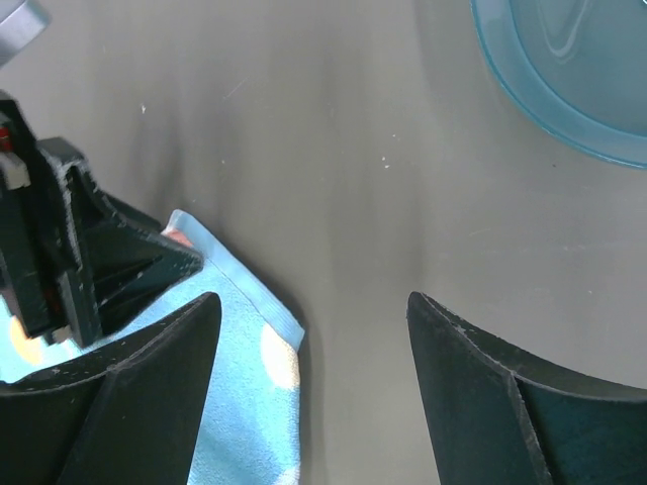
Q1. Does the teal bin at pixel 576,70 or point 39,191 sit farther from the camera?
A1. the teal bin at pixel 576,70

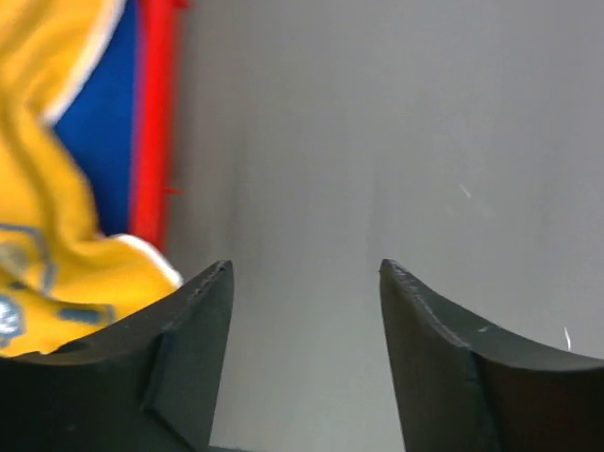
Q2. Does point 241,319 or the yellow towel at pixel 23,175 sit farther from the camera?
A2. point 241,319

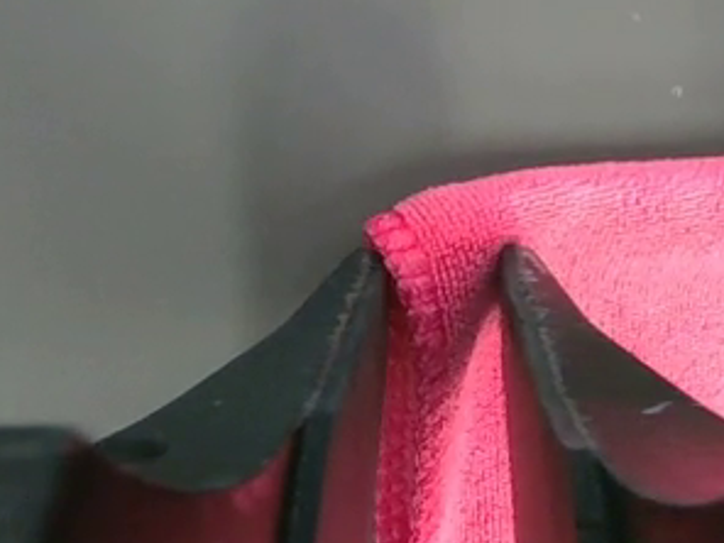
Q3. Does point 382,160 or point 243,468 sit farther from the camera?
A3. point 382,160

